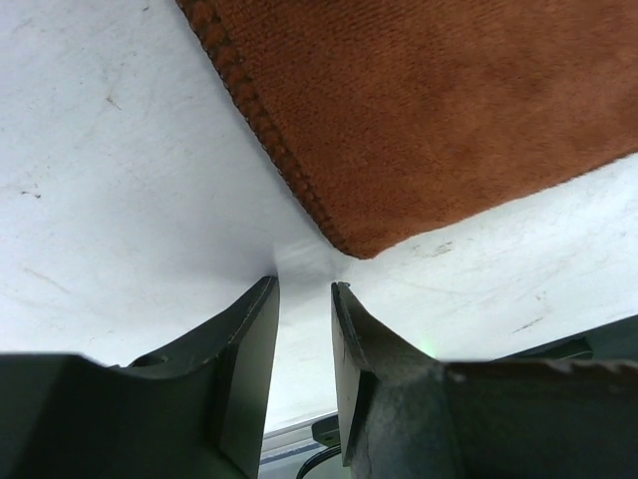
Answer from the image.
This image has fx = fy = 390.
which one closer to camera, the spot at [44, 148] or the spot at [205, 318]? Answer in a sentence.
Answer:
The nearer one is the spot at [44, 148].
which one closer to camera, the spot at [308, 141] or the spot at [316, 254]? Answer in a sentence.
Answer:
The nearer one is the spot at [308, 141].
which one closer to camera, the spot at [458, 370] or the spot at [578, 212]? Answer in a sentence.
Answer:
The nearer one is the spot at [458, 370].
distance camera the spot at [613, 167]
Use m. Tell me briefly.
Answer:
0.132m from the camera.
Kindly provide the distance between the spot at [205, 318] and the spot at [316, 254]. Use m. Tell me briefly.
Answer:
Estimated: 0.056m.
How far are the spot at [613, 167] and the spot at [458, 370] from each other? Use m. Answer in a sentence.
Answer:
That's roughly 0.139m.
